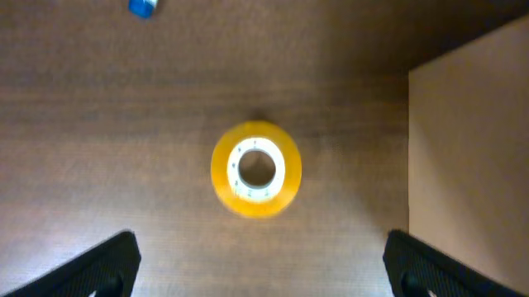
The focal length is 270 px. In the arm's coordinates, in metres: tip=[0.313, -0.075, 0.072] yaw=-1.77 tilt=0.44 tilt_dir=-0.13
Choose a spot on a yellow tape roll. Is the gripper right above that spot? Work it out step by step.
Yellow tape roll: pixel (254, 201)
Where the gripper would land: (267, 204)
Error right in the picture ≈ -0.007 m
Error up in the picture ≈ 0.002 m
Picture right, in the arm's axes = (cos(yaw), sin(yaw)) = (cos(-1.77), sin(-1.77)) = (-0.198, -0.980)
Picture up, in the arm's axes = (-sin(yaw), cos(yaw)) = (0.980, -0.198)
Move = error right · picture right + error up · picture up = -0.007 · (-0.198, -0.980) + 0.002 · (0.980, -0.198) = (0.003, 0.006) m
Goal = tip + move = (0.313, -0.075) + (0.003, 0.006) = (0.316, -0.069) m
Length of the move = √(0.003² + 0.006²) = 0.007 m
Lined up (within 0.02 m)? 0.007 < 0.02, so yes
